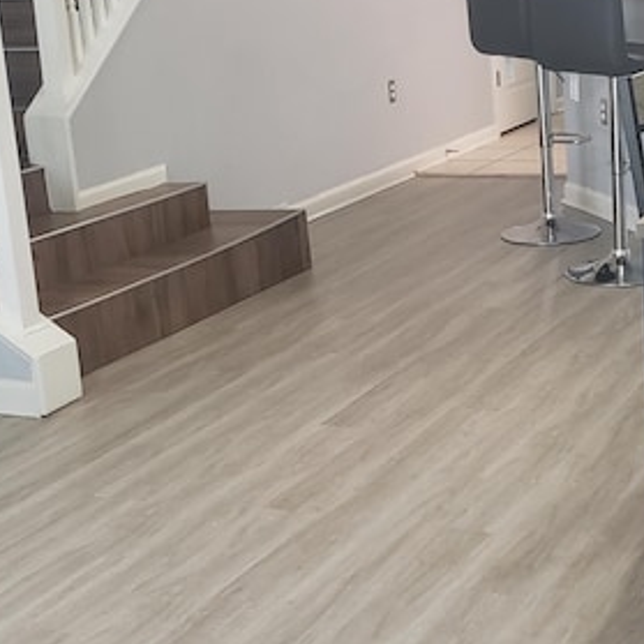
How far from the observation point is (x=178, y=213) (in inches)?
217

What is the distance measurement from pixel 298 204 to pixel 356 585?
12.4 feet

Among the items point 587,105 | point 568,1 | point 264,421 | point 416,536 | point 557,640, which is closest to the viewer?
point 557,640

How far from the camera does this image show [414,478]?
3610mm

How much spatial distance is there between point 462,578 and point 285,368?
64.2 inches

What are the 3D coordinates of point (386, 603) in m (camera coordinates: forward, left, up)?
(2.99, -0.13, -0.58)

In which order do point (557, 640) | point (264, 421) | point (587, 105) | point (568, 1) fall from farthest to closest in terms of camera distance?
point (587, 105)
point (568, 1)
point (264, 421)
point (557, 640)

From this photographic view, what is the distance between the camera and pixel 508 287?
17.3ft

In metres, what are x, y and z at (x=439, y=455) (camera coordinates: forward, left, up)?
(3.74, -0.30, -0.35)

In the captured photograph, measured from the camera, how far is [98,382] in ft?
15.1

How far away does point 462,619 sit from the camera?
2881mm

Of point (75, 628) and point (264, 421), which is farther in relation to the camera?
point (264, 421)

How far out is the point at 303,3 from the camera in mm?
6619

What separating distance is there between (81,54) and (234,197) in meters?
1.08

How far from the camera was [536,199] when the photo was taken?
6693mm

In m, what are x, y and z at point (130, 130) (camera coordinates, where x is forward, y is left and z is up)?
(5.64, 0.73, 0.74)

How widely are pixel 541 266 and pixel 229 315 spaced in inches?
47.8

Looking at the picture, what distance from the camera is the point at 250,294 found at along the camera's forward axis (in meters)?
5.45

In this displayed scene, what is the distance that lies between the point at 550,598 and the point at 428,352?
1766 millimetres

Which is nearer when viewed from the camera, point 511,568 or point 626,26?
point 511,568

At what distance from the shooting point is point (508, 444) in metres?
3.77

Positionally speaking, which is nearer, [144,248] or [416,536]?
[416,536]

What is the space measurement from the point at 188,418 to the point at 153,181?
1.78 meters
